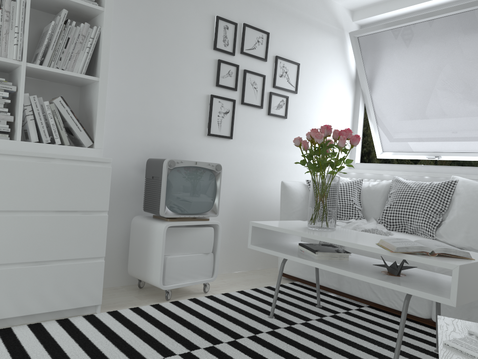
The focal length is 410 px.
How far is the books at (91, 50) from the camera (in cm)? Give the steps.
Endpoints: (100, 26), (82, 74)
Real span: about 28.3 cm
Span in pixels = sqrt((100 - 82)^2 + (74 - 26)^2) = 51 px
Depth = focal length * real span / span in pixels = 410 * 28.3 / 51 = 227.5 cm
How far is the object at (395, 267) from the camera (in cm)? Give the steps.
Endpoints: (373, 264), (417, 267)
Real span: about 20.6 cm
Span in pixels = sqrt((417 - 373)^2 + (267 - 264)^2) = 44 px
Depth = focal length * real span / span in pixels = 410 * 20.6 / 44 = 192.0 cm
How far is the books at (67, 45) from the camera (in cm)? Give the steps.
Endpoints: (75, 22), (57, 68)
Real span: about 26.4 cm
Span in pixels = sqrt((75 - 57)^2 + (68 - 22)^2) = 49 px
Depth = focal length * real span / span in pixels = 410 * 26.4 / 49 = 220.9 cm
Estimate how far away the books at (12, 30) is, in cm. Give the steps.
Endpoints: (14, 1), (10, 58)
Real span: about 28.4 cm
Span in pixels = sqrt((14 - 10)^2 + (58 - 1)^2) = 57 px
Depth = focal length * real span / span in pixels = 410 * 28.4 / 57 = 204.3 cm
